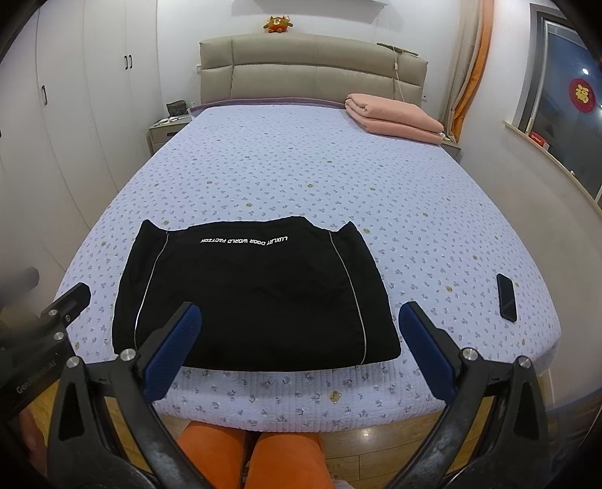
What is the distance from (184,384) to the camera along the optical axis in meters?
0.267

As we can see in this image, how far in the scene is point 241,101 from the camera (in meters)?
1.511

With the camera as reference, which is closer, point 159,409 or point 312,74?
point 159,409

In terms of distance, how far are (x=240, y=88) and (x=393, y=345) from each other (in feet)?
6.196

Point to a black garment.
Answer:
(256,293)

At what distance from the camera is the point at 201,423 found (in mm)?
241

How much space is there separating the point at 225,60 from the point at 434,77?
6.498 ft

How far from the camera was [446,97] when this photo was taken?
1.579 m

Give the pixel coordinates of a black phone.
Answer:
(505, 296)

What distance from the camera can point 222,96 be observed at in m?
1.491

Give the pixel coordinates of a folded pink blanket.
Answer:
[391, 118]

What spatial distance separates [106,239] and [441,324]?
83.7 cm

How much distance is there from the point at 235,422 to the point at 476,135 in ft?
7.711

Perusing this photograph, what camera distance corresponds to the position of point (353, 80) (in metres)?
1.506

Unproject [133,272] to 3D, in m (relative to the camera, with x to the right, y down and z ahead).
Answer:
(-0.318, 0.061, 0.353)

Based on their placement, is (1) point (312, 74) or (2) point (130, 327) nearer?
(2) point (130, 327)

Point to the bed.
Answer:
[319, 181]

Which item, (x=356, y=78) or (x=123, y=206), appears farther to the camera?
(x=356, y=78)

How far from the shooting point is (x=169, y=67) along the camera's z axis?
1390mm

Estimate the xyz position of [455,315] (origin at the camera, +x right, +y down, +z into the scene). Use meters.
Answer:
(0.358, 0.170, 0.417)

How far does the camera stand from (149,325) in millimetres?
300
